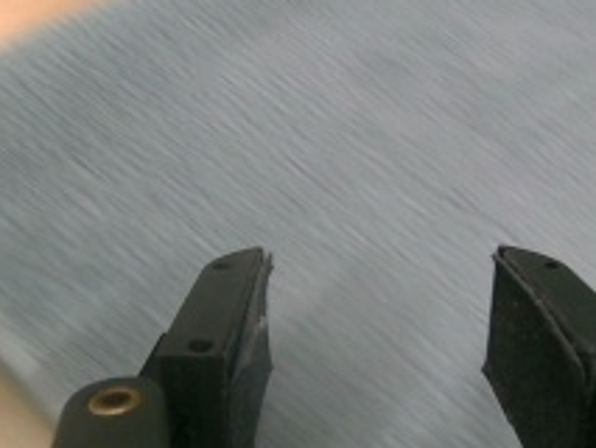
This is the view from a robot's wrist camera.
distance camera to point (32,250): 14.1 cm
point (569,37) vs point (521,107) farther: Point (569,37)
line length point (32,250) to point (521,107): 16.1 cm
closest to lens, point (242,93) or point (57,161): Point (57,161)
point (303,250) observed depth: 15.5 cm
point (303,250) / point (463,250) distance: 4.6 cm
